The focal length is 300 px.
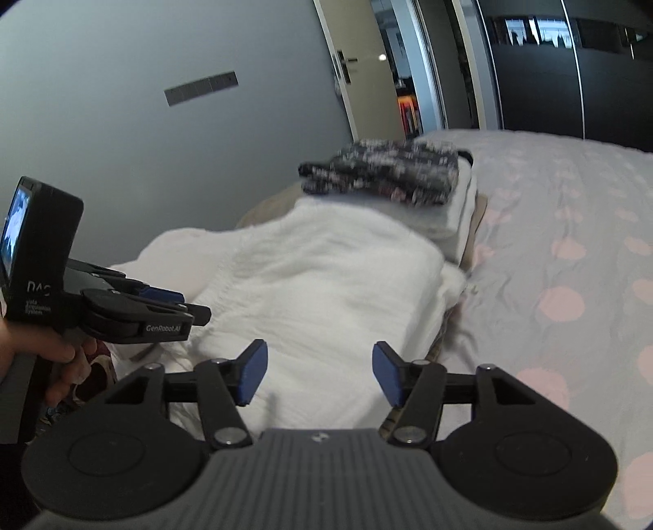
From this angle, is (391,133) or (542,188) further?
(391,133)

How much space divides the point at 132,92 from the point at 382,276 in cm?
144.5

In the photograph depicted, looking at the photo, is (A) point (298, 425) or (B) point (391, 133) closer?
(A) point (298, 425)

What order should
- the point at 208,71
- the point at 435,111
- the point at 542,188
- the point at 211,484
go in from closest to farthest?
the point at 211,484, the point at 542,188, the point at 208,71, the point at 435,111

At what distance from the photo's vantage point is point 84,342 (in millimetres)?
159

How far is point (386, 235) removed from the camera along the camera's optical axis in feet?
0.901

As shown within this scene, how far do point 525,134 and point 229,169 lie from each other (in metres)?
1.480

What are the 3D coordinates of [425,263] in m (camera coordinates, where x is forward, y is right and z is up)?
(0.253, 0.090, 0.011)

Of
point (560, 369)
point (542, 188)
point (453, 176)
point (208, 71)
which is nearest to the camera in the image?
point (560, 369)

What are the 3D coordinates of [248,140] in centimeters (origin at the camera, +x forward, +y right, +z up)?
(149.0, -39.2, 73.2)

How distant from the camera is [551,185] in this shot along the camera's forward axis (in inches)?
23.25

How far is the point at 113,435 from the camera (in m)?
0.048

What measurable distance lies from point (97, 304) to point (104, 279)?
8.7cm

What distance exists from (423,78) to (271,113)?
2.389m

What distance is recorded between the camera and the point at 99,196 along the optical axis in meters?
1.040

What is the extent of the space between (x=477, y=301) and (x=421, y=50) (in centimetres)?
353.8

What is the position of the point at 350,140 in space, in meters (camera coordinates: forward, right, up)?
(2.000, 0.204, 0.957)

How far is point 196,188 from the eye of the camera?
1365mm

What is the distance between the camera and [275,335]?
0.221 meters

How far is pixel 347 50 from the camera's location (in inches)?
67.21

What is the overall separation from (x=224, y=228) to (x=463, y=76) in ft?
12.433

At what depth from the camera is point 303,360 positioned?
0.645ft

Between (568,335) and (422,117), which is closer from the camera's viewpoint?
(568,335)
